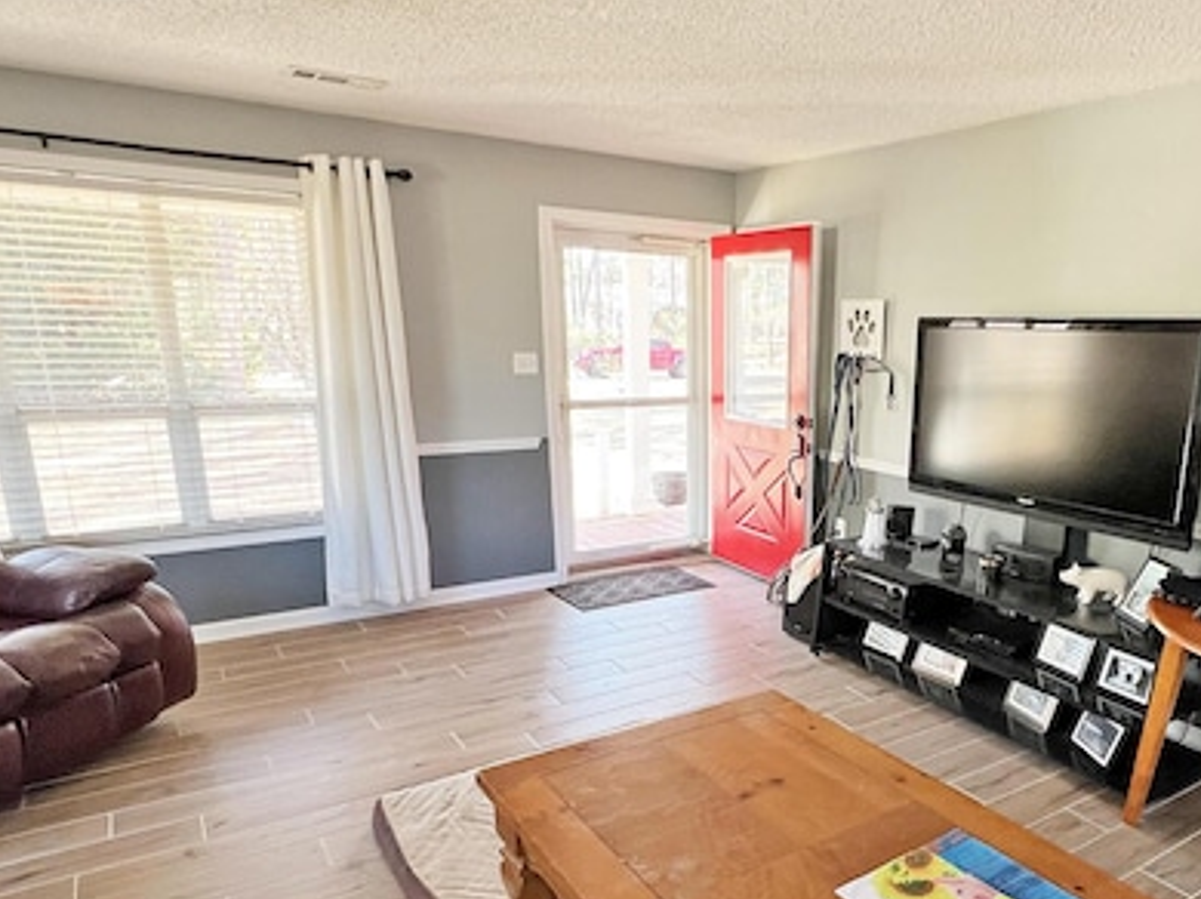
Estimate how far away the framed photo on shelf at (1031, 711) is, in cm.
266.4
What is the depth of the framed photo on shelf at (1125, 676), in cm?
243.8
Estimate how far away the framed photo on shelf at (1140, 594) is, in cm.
257.8
